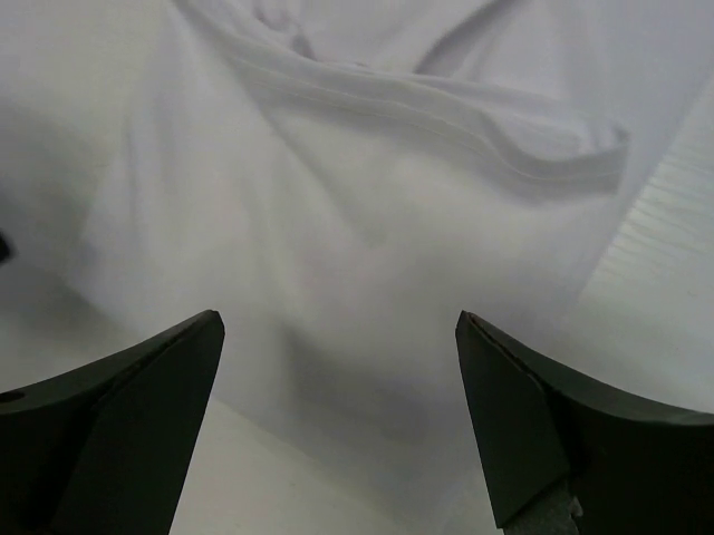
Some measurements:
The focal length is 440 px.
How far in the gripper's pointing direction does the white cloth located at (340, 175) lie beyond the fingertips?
9cm
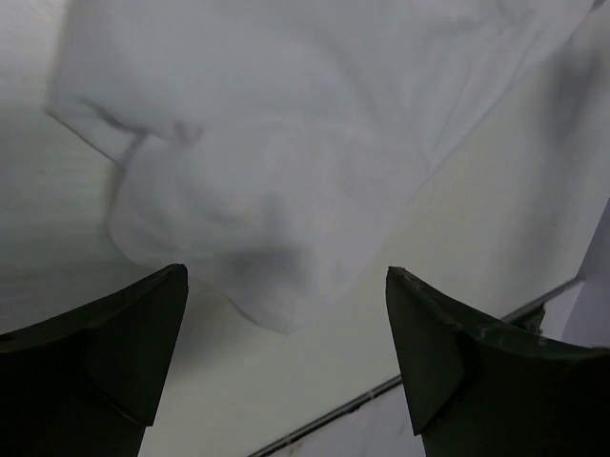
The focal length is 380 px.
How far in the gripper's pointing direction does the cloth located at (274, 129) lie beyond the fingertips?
7cm
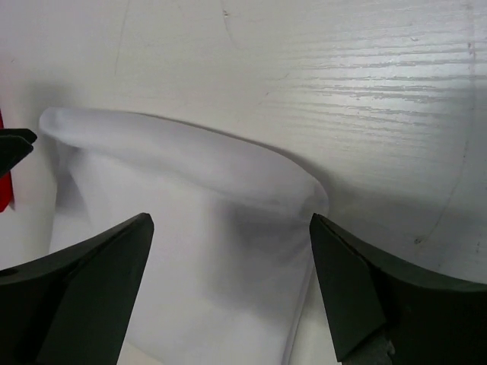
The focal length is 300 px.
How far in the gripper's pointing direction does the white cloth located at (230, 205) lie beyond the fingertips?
4cm
